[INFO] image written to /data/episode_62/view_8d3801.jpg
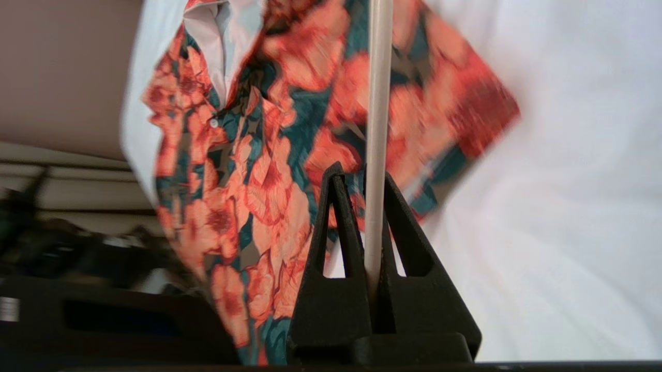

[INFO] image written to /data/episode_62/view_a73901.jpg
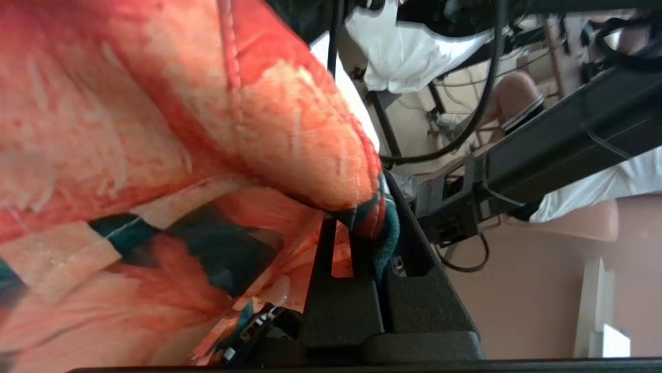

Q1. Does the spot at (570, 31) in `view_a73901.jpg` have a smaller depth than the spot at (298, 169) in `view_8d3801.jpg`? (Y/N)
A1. N

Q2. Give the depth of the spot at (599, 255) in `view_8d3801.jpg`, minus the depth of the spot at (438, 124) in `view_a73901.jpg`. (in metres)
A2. -1.70 metres

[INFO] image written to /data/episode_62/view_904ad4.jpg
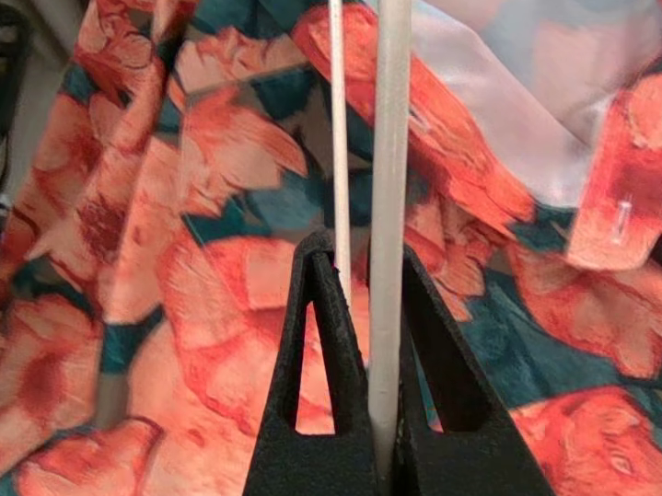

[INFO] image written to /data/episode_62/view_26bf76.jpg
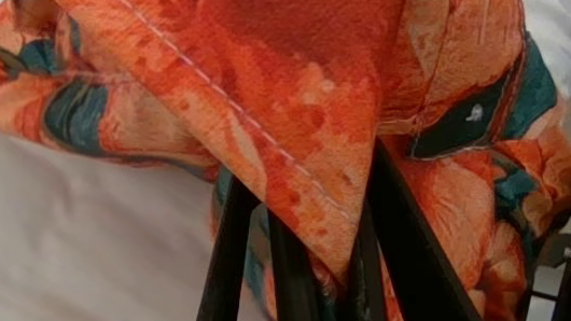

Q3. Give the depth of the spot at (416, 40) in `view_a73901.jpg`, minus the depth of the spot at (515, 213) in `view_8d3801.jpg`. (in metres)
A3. 0.77 metres

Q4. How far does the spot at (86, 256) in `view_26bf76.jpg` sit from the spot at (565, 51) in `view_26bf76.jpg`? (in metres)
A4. 0.37 metres

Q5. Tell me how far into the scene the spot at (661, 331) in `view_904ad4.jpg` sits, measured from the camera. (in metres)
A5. 0.22 metres

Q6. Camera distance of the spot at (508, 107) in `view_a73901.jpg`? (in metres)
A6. 1.52 metres

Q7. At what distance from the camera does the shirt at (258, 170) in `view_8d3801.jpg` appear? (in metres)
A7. 0.37 metres

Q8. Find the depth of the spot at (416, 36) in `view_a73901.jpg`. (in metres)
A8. 0.94 metres

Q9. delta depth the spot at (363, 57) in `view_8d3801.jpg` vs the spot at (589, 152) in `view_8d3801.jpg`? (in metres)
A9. 0.10 metres

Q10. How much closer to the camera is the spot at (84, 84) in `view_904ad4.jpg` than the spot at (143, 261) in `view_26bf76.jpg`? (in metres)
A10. 0.09 metres

